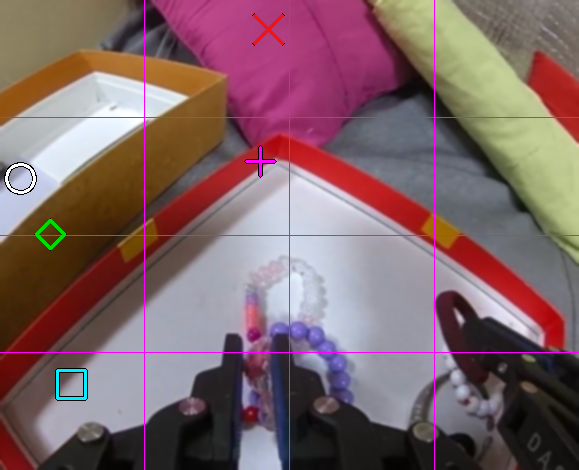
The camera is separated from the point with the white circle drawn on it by 195 millimeters.
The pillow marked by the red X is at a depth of 251 millimeters.
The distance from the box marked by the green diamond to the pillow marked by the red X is 243 millimeters.
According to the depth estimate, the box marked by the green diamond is 132 millimeters from the camera.
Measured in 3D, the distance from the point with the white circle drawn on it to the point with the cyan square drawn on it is 182 millimeters.
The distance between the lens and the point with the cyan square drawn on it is 121 millimeters.
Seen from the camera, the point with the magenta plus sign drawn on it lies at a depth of 233 millimeters.
